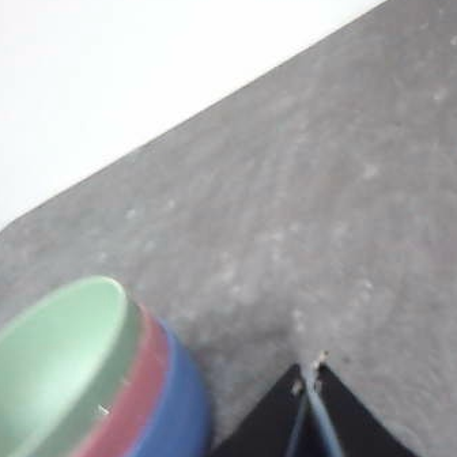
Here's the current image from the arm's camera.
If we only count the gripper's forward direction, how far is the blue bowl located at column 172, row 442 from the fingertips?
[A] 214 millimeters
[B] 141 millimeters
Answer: [B]
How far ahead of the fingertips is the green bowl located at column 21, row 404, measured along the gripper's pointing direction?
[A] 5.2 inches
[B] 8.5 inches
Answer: [B]
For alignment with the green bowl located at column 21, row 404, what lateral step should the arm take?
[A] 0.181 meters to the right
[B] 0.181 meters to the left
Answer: [B]
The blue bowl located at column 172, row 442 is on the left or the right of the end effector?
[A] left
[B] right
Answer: [A]
